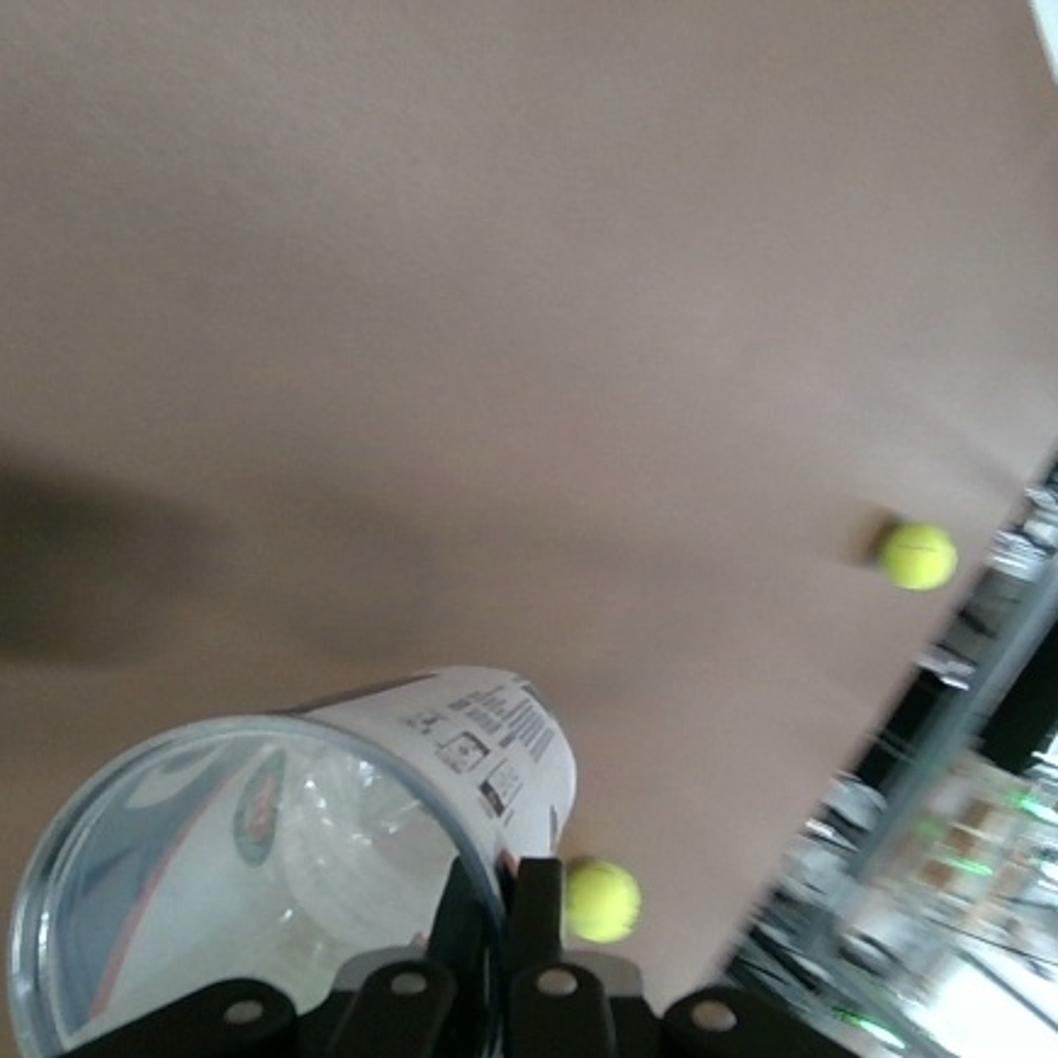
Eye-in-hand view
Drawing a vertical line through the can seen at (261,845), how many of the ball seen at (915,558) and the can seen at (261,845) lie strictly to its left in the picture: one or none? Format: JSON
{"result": "none"}
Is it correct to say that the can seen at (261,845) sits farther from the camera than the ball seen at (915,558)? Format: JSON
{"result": "no"}
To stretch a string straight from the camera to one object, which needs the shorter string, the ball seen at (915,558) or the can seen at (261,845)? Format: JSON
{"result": "the can"}
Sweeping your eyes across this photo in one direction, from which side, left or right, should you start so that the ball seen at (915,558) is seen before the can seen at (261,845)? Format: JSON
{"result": "right"}
